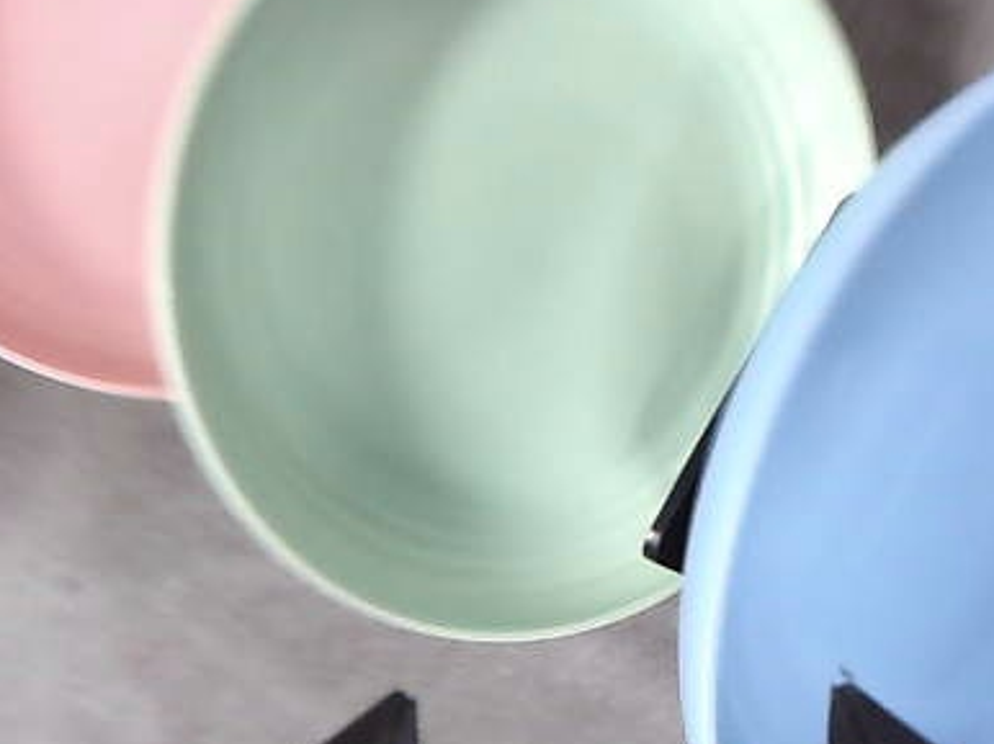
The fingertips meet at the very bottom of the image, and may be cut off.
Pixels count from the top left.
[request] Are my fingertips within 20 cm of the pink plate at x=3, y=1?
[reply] No.
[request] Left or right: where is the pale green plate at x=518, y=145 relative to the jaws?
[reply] Left.
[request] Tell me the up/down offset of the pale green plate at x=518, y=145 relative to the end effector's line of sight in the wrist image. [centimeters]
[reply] 3.7 cm up.
